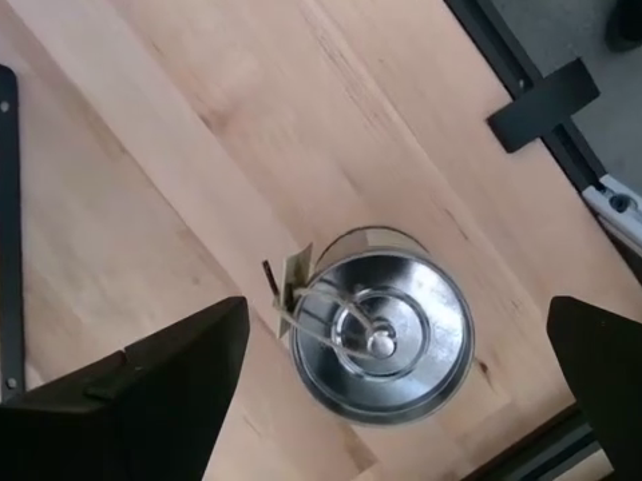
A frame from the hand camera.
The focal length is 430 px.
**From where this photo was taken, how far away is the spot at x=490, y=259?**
25.5 cm

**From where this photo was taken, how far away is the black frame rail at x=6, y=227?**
28.2 cm

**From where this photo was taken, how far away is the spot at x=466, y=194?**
25.2 cm

